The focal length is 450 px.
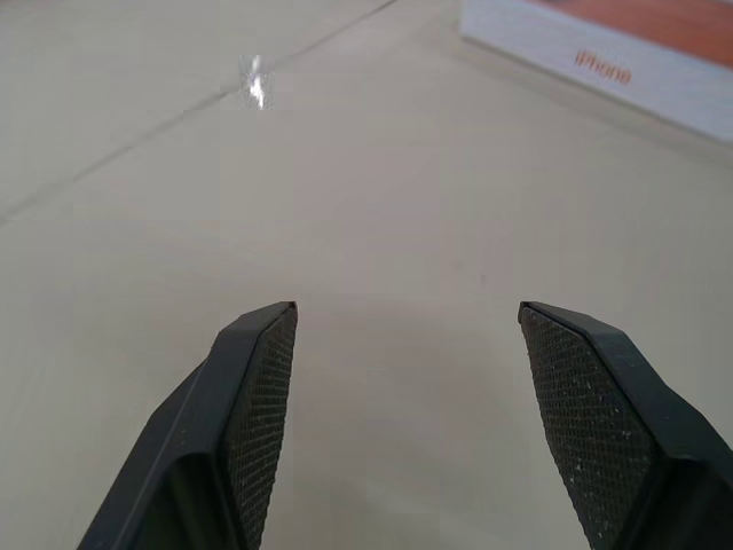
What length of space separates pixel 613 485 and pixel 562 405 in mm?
18

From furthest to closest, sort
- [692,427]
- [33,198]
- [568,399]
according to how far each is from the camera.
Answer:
[33,198] → [568,399] → [692,427]

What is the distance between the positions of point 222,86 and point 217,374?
0.746ft

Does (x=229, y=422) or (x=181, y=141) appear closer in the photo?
(x=229, y=422)

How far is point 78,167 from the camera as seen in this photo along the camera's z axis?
0.692ft

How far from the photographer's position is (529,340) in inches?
3.85

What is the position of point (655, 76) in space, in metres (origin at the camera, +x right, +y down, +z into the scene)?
(0.145, -0.102, 0.224)

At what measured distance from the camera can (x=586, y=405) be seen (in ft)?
0.24

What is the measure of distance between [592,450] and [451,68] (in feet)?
0.79

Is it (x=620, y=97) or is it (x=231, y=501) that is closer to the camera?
(x=231, y=501)

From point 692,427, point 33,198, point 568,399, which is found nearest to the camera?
point 692,427

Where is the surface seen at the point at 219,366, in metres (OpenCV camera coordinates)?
(-0.023, 0.013, 0.069)

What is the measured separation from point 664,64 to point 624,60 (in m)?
0.02

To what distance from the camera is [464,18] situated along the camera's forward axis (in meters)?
0.28

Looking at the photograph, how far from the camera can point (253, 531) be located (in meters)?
0.07

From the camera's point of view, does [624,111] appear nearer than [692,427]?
No

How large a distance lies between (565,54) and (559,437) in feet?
0.78

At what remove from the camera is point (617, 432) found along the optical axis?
0.07m

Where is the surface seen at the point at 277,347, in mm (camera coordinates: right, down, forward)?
(-17, 13, 84)

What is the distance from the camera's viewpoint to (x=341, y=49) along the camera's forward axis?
0.894 feet

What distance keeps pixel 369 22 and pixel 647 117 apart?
0.586 ft

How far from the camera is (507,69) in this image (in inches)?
10.13

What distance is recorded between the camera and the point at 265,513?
7.4 centimetres
